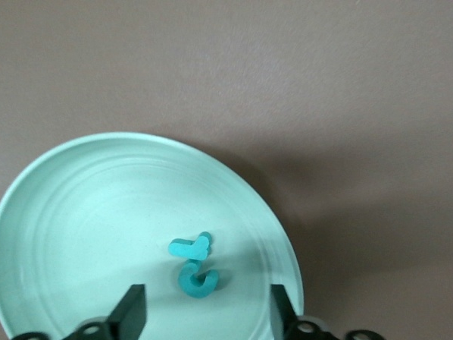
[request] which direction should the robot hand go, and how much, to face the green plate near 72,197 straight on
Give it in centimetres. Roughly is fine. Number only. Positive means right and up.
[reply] [-9, 5]
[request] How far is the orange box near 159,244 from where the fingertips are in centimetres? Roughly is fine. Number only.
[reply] Not found.
